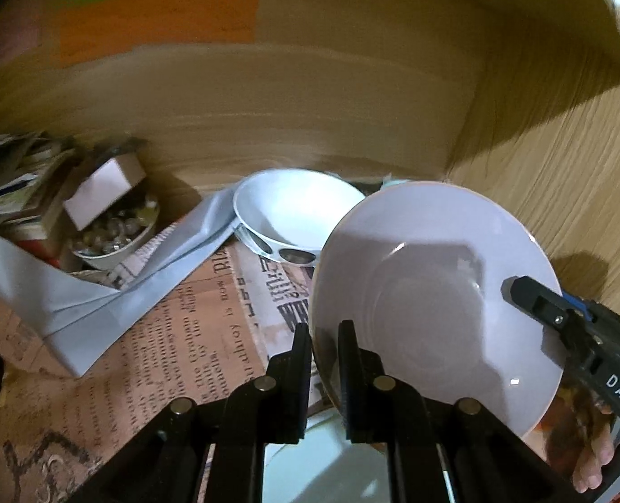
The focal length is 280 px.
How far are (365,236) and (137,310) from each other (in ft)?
0.611

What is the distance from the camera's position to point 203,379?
16.7cm

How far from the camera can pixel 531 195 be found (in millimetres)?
247

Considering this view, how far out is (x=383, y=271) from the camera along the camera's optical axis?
0.476 ft

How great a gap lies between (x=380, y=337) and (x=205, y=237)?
18.4 cm

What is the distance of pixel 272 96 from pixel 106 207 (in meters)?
0.184

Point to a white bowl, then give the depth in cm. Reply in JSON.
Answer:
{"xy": [295, 211], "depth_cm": 30.1}

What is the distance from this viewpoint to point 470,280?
0.497 feet

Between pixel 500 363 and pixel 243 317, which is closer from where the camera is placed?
pixel 500 363

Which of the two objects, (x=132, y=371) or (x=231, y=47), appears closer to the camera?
(x=132, y=371)

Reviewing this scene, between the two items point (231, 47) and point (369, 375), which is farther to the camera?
point (231, 47)

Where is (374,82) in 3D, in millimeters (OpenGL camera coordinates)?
(66, 182, -250)

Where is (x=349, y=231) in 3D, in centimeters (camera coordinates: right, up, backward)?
(1.8, 1.0, -13.0)

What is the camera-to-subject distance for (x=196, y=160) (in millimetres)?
259

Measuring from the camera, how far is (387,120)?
0.289 metres

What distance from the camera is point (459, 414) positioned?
5.6cm

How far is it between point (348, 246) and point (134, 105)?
239 mm

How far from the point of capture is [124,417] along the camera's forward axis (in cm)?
13.0

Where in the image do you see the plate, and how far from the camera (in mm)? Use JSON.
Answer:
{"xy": [435, 292], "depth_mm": 150}
